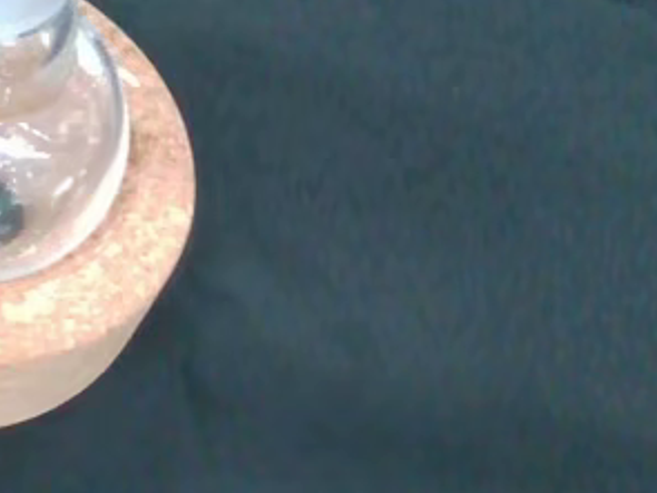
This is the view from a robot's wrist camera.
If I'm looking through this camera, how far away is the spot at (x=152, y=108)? 23.7 centimeters
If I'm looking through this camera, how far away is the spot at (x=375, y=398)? 26.3 centimeters
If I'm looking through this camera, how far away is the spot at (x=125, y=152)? 22.3 centimeters
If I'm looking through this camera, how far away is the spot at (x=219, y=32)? 29.1 centimeters
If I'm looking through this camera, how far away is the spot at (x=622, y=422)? 28.6 centimeters
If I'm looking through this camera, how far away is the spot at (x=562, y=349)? 28.9 centimeters
